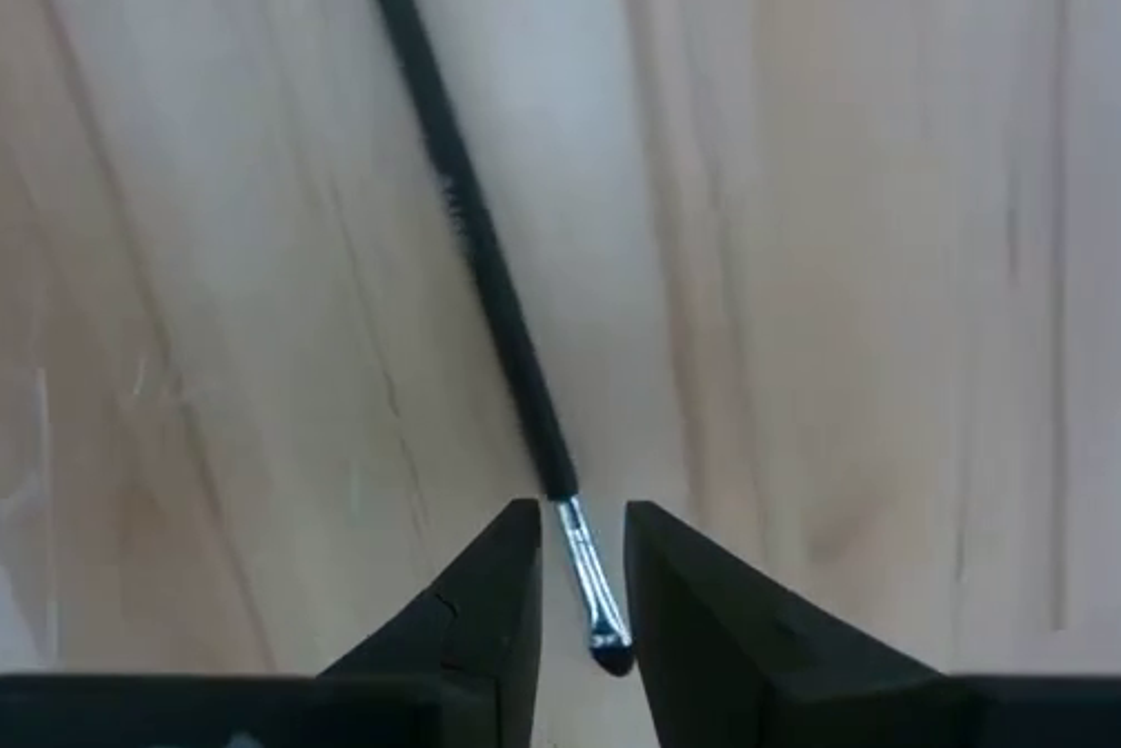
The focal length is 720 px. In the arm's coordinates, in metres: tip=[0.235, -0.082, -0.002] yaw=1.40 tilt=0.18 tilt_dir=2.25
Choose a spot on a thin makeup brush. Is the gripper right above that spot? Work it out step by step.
Thin makeup brush: pixel (612, 651)
Spot straight below the gripper: (567, 493)
Error right in the image ≈ 0.008 m
Error up in the image ≈ -0.031 m
Image right, in the arm's axes = (cos(yaw), sin(yaw)) = (cos(1.40), sin(1.40)) = (0.170, 0.985)
Image up, in the arm's axes = (-sin(yaw), cos(yaw)) = (-0.985, 0.170)
Move = error right × image right + error up × image up = 0.008 × (0.170, 0.985) + (-0.031) × (-0.985, 0.170) = (0.032, 0.003) m
Target = tip + move = (0.235, -0.082) + (0.032, 0.003) = (0.267, -0.079) m
Distance to move = √(0.032² + 0.003²) = 0.032 m
Lined up (within 0.02 m)? 0.032 ≥ 0.02, so no
